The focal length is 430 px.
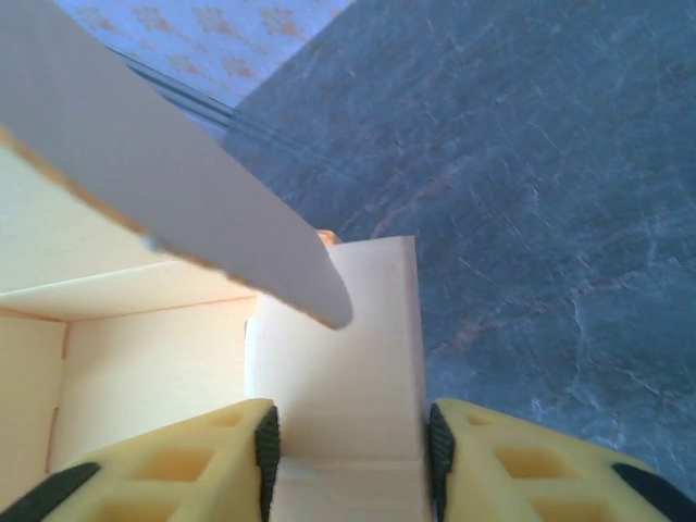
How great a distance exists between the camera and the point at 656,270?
16.6 centimetres

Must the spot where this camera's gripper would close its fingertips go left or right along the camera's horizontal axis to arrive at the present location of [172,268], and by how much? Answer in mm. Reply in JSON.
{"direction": "left", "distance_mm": 54}

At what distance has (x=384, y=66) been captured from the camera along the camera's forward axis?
36.9 centimetres

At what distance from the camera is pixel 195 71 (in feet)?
2.221

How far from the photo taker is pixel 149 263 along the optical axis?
12.6cm

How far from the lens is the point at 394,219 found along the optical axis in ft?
0.998

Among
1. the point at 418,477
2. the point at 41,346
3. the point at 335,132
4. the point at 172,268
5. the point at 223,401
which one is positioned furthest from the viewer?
the point at 335,132

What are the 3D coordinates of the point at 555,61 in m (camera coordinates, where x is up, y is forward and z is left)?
(0.107, 0.229, -0.110)

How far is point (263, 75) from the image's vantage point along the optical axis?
2.125 ft

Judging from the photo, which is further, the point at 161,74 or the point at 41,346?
the point at 161,74

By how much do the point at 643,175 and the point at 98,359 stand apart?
0.239 m

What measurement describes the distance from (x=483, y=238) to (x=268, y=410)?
18.2 cm

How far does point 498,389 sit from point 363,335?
13.9cm

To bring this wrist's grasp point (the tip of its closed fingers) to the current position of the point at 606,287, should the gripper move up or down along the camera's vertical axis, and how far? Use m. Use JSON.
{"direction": "up", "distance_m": 0.022}

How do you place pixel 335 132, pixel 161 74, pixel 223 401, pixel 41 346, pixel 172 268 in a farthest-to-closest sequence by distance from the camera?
pixel 161 74 > pixel 335 132 > pixel 41 346 > pixel 223 401 > pixel 172 268

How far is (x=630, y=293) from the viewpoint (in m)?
0.171

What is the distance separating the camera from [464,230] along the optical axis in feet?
0.818

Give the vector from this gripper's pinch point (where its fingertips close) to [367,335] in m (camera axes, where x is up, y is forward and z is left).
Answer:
(0.018, 0.000, -0.003)

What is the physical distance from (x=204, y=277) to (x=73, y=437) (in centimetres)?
10.1

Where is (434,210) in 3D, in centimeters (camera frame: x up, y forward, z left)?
(3.0, 27.4, -5.3)

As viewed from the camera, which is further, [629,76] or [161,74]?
[161,74]

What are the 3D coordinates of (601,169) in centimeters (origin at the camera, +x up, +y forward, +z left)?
(4.1, 19.4, -11.5)

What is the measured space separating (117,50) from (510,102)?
0.664 metres

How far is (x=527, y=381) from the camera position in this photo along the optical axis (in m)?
0.195

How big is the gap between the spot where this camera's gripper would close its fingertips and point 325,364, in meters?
0.013

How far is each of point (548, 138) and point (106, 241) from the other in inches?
8.18
